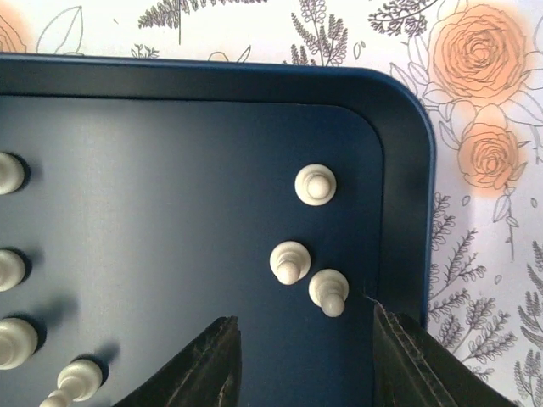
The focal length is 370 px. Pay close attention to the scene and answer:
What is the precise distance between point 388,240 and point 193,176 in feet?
0.259

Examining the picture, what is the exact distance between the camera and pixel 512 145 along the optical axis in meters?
0.141

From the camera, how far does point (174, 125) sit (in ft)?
0.473

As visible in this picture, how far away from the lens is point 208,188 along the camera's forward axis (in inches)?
5.75

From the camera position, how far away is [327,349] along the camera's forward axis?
0.490 feet

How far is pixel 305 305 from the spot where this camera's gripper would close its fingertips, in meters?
0.054

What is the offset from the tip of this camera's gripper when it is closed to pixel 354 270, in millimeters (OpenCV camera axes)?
(22, -8, 51)

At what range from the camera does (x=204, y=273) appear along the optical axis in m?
0.149

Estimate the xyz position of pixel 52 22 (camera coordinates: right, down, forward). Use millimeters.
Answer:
(-82, -68, 145)

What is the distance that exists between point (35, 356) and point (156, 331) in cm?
4.9

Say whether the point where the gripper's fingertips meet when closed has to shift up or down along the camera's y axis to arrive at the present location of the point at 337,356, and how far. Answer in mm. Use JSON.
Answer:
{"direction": "down", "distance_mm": 29}

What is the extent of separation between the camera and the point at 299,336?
0.490 feet

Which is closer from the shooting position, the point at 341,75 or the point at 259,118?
the point at 341,75

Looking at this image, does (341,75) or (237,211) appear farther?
(237,211)

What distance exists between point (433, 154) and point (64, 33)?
0.142 meters

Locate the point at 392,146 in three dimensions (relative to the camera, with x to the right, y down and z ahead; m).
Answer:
(0.044, -0.021, 0.128)

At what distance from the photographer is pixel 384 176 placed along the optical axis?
0.138 meters

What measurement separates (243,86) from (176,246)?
0.071 m

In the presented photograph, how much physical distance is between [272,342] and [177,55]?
0.120 metres

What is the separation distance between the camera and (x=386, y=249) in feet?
0.448

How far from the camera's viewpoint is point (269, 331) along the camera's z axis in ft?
0.492

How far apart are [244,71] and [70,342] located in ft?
0.434

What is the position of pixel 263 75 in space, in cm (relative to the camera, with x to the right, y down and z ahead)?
(-0.2, -3.2, 9.3)

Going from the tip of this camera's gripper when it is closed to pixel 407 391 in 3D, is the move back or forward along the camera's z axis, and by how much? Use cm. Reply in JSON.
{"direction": "back", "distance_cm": 2.5}
